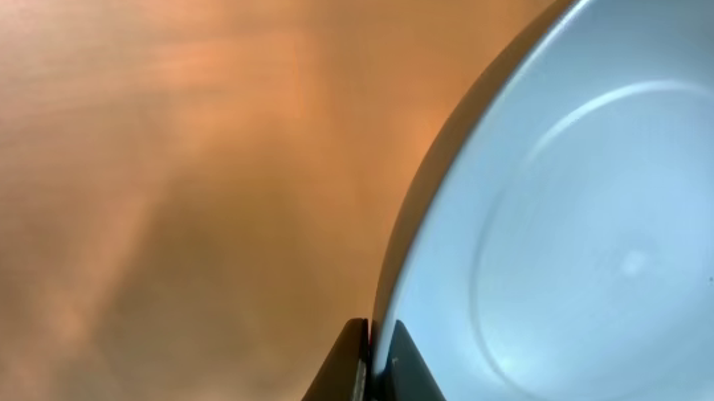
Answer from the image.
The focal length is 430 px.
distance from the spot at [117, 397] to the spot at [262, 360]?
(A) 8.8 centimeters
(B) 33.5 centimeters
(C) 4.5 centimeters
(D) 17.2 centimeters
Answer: A
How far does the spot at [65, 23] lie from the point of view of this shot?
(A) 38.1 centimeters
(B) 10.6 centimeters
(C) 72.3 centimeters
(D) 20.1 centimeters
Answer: D
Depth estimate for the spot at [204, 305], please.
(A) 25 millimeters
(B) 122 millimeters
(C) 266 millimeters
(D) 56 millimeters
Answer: C
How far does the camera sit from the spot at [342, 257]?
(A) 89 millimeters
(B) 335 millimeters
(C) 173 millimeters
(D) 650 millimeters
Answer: B
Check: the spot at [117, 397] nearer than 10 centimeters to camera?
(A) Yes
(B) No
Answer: B
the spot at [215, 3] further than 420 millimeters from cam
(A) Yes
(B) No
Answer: B
